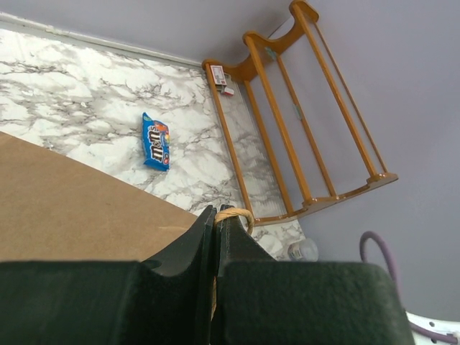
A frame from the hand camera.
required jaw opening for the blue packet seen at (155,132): 5.4 cm
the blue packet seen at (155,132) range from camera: 57.8 cm
